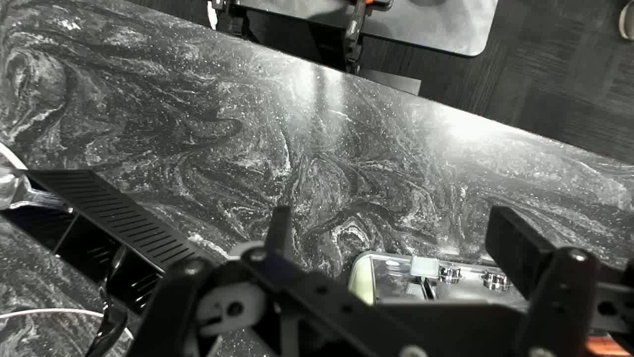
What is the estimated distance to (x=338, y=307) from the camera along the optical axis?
0.281 ft

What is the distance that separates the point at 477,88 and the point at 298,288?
4.861ft

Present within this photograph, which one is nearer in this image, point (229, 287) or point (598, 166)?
point (229, 287)

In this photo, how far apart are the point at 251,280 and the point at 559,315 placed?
0.079m

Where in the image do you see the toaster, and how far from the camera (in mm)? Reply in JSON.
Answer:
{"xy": [364, 282], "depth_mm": 439}

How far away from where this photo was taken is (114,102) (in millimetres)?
504

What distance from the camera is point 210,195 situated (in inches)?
19.90

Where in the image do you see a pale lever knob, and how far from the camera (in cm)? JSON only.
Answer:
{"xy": [425, 266], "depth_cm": 42.7}

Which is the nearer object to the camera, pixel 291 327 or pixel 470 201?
pixel 291 327

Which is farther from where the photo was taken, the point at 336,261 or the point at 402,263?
the point at 336,261

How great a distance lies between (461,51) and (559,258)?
657 millimetres

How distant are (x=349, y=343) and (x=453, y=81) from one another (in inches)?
58.11

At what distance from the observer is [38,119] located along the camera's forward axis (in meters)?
0.515

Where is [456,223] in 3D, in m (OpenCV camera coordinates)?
(0.181, 0.059, 0.481)

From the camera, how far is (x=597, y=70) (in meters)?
1.349

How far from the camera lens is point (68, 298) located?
53.0 cm

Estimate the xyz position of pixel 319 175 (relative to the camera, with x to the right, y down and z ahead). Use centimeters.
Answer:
(-0.1, -0.5, 49.1)

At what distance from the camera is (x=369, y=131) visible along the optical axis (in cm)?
48.1

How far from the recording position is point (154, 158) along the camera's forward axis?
1.659 ft
